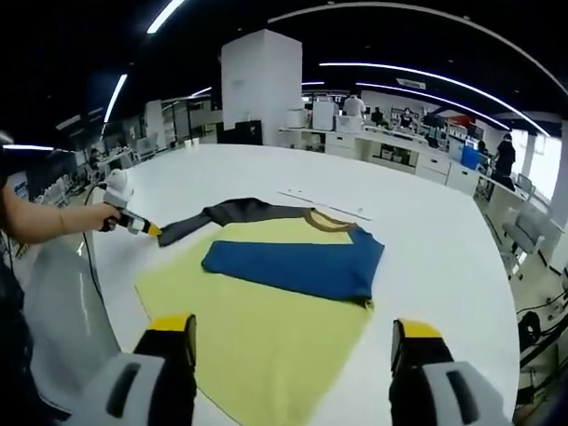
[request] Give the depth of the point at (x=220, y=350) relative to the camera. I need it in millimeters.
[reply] About 200 mm.
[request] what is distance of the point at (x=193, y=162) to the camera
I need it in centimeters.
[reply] About 108.2 cm.
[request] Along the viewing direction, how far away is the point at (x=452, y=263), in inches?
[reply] About 12.2 in.
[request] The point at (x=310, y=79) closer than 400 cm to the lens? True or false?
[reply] False.
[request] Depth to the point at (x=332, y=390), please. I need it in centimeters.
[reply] About 15.2 cm.
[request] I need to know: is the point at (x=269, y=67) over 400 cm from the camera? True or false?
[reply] False.
